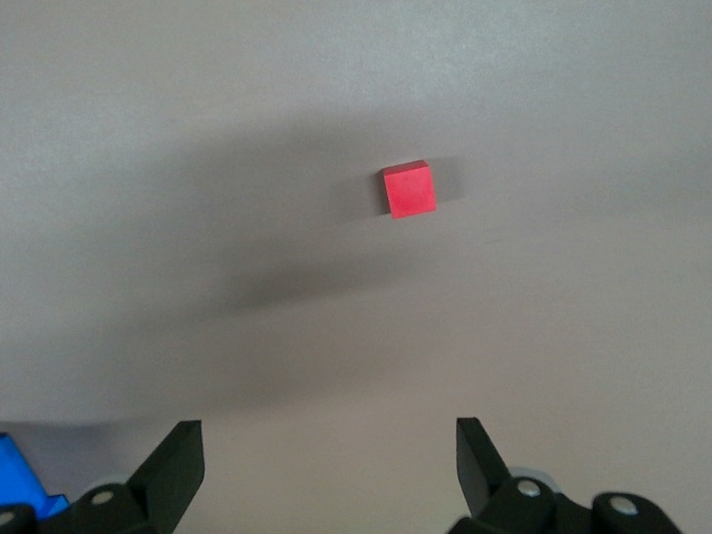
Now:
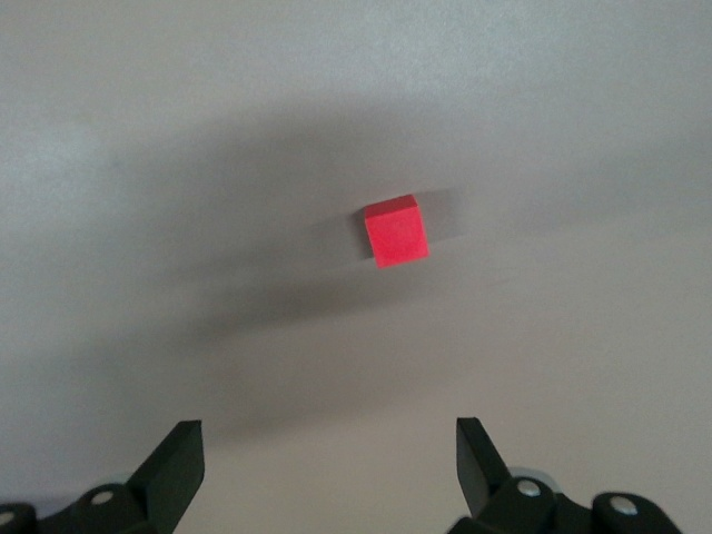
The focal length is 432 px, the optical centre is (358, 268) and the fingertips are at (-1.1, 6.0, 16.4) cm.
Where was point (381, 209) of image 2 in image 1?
[396, 170]
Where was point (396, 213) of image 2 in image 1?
[410, 172]
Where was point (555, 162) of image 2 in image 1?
[547, 138]
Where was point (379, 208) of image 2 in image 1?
[395, 169]
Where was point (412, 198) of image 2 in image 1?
[423, 162]
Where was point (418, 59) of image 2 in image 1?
[434, 44]
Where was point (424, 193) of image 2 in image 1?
[433, 159]
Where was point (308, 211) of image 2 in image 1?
[334, 171]
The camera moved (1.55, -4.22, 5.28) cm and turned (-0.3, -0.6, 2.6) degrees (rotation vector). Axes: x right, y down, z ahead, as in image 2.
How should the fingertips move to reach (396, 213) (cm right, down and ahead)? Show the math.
Same point in image 1: (410, 172)
Lens distortion: small
With the camera's turn undone = (410, 172) rotated by (0.3, 0.6, -2.6) degrees = (410, 167)
Disparity in y = 167 − 213 = -46 px
Pixels from centre = 167 − 268 = -101 px
Depth = (focal length × move down − pixels from centre × move ahead) ÷ disparity = (432 × (-4.22) − (-101) × 5.28) ÷ (-46) = (-1823.04 − (-533.28)) ÷ (-46) = -1289.76 ÷ (-46) = 28.0 cm
Right of the camera = (x − centre x) × depth ÷ focal length = (396 − 358) × 28.0 ÷ 432 = 2.5 cm
Down from the camera = (y − centre y) × depth ÷ focal length = (213 − 268) × 28.0 ÷ 432 = -3.6 cm
Offset = (right, down, depth) − fingertips = (2.5, -3.6, 28.0) − (-1.1, 6.0, 16.4) = (3.6, -9.6, 11.6) cm
Is that point where the fingertips would close? no
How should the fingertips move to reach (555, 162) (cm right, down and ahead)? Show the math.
Same point in image 1: (547, 138)
Lens distortion: small
With the camera's turn undone = (547, 138) rotated by (0.3, 0.6, -2.6) degrees = (547, 126)
Disparity in y = 126 − 162 = -36 px
Pixels from centre = 126 − 268 = -142 px
Depth = (focal length × move down − pixels from centre × move ahead) ÷ disparity = (432 × (-4.22) − (-142) × 5.28) ÷ (-36) = (-1823.04 − (-749.76)) ÷ (-36) = -1073.28 ÷ (-36) = 29.8 cm
Right of the camera ≈ 13.7 cm
Down from the camera ≈ -7.3 cm
Offset = (right, down, depth) − fingertips = (13.7, -7.3, 29.8) − (-1.1, 6.0, 16.4) = (14.8, -13.3, 13.4) cm
Is that point where the fingertips would close? no
